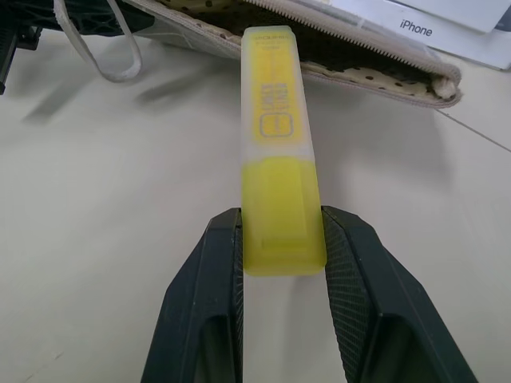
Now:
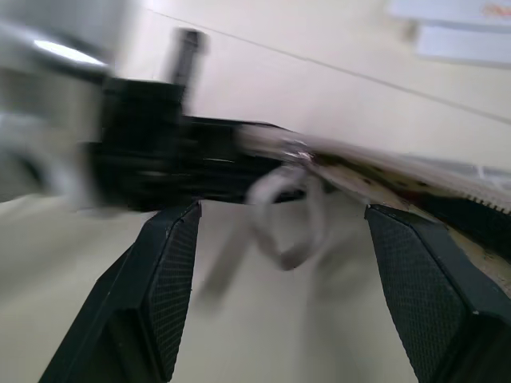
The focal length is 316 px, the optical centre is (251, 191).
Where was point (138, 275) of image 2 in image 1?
on the gripper
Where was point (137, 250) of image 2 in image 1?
on the gripper
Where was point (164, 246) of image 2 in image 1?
on the gripper
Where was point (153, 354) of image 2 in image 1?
on the gripper
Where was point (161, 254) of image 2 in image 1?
on the gripper
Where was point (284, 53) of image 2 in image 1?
out of view
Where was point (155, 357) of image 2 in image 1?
on the gripper
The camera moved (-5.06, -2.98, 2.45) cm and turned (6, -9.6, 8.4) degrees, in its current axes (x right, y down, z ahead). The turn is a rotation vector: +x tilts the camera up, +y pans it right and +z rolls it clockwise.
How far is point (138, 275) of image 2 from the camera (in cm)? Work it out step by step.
Match in image 1: it moves with the camera, so can't triangulate
Depth ≈ 6.3 cm
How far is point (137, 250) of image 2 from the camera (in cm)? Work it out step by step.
Match in image 1: it moves with the camera, so can't triangulate
Depth ≈ 6.8 cm
